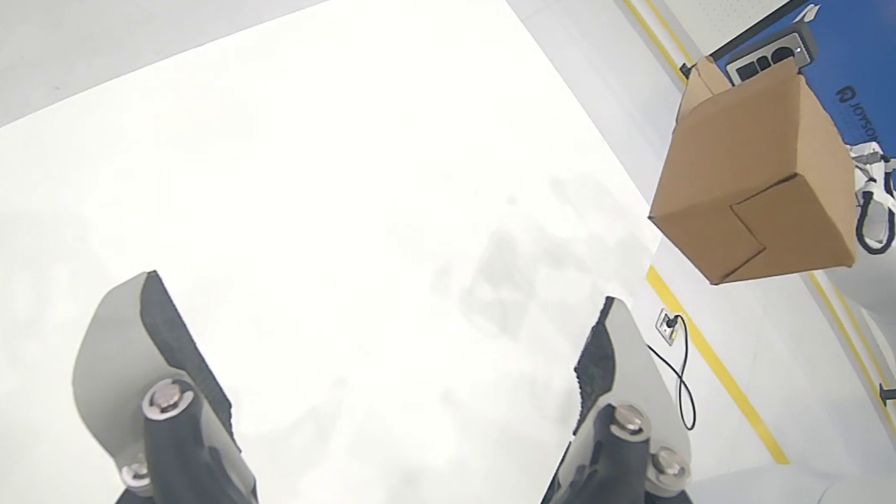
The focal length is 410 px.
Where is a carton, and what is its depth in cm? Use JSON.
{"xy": [754, 196], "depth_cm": 21.3}
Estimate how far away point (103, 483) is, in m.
0.265
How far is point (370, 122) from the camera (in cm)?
46.6
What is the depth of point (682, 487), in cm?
8.1
